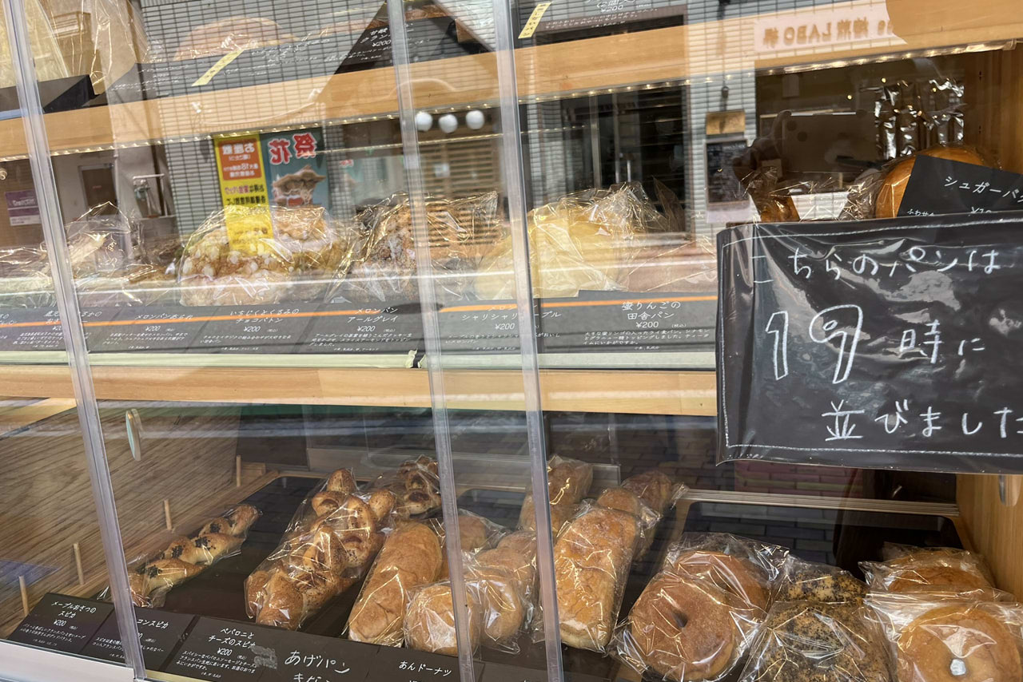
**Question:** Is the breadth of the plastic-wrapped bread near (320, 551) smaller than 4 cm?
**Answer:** No

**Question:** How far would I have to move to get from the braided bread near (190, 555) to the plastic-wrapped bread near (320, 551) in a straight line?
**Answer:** 14.5 cm

